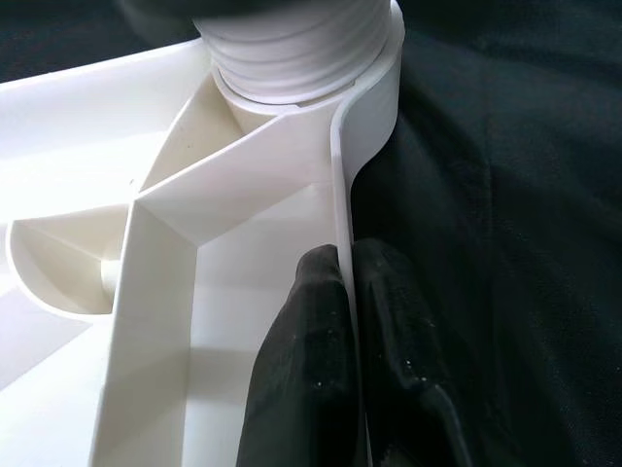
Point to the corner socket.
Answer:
(292, 48)

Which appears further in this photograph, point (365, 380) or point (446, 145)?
point (446, 145)

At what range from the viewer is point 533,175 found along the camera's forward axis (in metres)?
0.12

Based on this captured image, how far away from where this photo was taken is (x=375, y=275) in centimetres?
7.3

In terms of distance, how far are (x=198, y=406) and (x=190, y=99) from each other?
0.350ft

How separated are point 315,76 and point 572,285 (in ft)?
0.30

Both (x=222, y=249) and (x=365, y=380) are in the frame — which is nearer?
(x=365, y=380)

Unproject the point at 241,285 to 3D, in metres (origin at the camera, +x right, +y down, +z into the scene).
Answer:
(-0.025, 0.019, 0.139)

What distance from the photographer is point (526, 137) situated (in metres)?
0.13

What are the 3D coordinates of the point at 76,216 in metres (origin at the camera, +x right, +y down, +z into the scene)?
(-0.084, -0.006, 0.140)

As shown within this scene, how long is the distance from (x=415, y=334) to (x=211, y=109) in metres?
0.12

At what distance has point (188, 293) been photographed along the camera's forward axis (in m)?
0.14

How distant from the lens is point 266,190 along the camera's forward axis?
0.14 metres

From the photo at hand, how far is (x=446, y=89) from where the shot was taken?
0.15 metres

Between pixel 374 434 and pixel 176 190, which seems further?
pixel 176 190

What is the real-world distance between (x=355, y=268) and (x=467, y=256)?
55 mm

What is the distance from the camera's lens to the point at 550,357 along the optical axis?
106 millimetres

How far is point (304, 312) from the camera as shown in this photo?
0.214ft
